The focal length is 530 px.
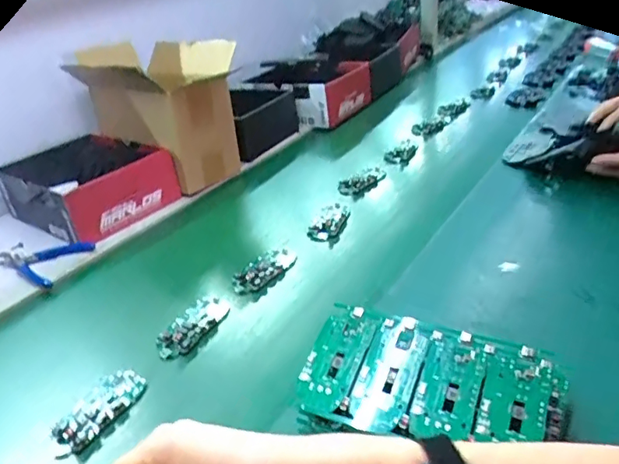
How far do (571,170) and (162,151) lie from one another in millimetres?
624

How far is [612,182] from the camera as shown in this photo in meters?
0.746

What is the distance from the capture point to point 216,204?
0.891 metres

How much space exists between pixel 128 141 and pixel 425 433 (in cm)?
68.1

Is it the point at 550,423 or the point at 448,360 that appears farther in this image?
the point at 448,360

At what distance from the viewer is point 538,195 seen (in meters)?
0.783

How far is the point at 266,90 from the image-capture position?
1056mm

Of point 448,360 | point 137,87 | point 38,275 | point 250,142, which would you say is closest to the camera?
point 448,360

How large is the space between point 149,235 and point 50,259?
148mm

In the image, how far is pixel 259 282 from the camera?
2.114 ft

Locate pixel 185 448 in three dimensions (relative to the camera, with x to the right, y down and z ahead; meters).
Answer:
(-0.067, 0.117, 0.285)

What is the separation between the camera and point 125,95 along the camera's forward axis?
0.803 m

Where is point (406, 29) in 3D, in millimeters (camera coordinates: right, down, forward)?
(231, -484, 1263)

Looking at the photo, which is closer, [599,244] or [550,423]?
[550,423]

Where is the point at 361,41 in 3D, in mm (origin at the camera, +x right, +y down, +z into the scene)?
(120, -438, 1213)

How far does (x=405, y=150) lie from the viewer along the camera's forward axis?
97.3 cm

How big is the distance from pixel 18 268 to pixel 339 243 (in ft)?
1.430

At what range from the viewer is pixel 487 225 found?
0.782 m

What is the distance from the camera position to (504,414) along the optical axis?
1.290 ft

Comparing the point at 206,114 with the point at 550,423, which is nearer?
the point at 550,423

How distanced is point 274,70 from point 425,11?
0.416 metres

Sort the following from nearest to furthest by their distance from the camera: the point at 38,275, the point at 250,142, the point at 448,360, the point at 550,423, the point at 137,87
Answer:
the point at 550,423 → the point at 448,360 → the point at 38,275 → the point at 137,87 → the point at 250,142

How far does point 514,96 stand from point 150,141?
76.1 cm
